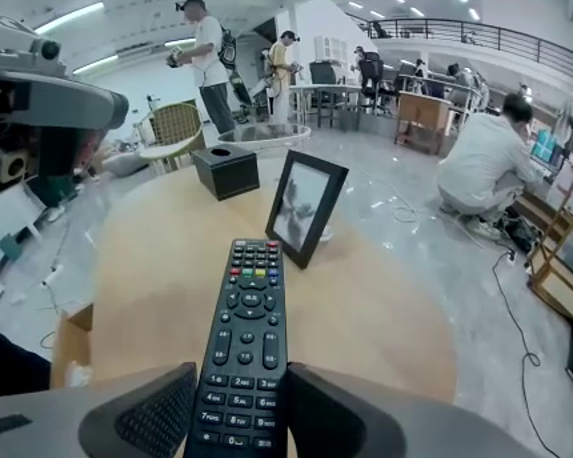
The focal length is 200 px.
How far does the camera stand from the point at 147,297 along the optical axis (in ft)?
0.83

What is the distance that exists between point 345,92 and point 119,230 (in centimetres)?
416.9

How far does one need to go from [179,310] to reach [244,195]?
13.89 inches

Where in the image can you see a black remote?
(247, 357)

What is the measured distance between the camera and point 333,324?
8.87 inches

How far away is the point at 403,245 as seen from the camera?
3.519 feet

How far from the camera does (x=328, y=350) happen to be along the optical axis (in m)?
0.20

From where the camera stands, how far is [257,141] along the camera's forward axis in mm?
1076

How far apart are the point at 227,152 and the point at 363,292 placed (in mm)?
481

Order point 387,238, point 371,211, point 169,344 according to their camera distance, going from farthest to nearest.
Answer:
point 371,211
point 387,238
point 169,344

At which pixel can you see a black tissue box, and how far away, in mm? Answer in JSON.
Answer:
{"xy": [227, 169], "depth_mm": 476}

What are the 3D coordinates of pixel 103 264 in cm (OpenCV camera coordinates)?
(-39.4, 6.3, 32.0)

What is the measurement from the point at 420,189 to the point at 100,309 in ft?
6.94

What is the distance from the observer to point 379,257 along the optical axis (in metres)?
0.33

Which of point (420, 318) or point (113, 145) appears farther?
point (113, 145)

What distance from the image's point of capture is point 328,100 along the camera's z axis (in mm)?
3909

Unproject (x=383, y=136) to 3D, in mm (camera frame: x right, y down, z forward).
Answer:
(1699, -1624, 3391)

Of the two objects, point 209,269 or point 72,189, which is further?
point 72,189

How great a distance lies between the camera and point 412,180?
1829 millimetres
